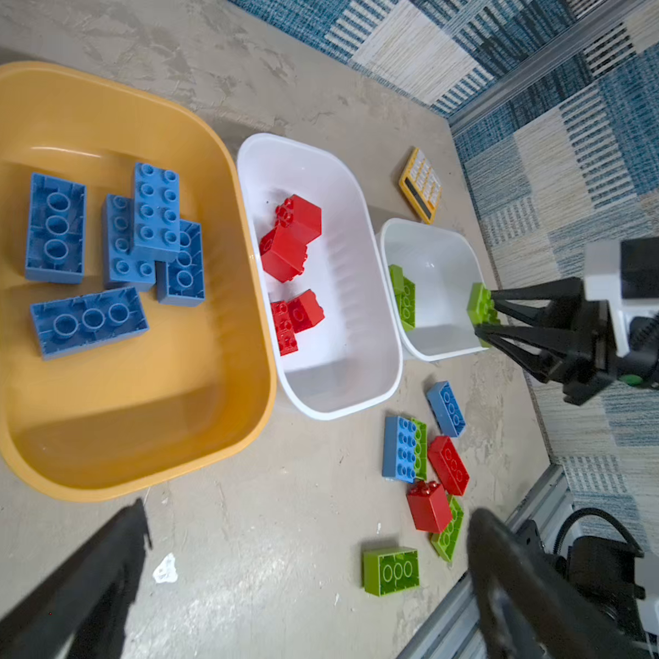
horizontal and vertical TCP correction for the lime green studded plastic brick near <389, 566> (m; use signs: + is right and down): (0.084, 0.280)
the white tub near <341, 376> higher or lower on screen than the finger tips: higher
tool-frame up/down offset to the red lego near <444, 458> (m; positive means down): 0.270
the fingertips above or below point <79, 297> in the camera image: below
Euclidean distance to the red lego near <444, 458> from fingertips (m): 0.428
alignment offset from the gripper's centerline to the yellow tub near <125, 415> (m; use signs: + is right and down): (-0.126, 0.087)
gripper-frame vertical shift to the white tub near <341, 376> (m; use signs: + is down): 0.148
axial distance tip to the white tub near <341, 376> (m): 0.275
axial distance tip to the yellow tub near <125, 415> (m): 0.146
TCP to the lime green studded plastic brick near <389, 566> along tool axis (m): 0.160
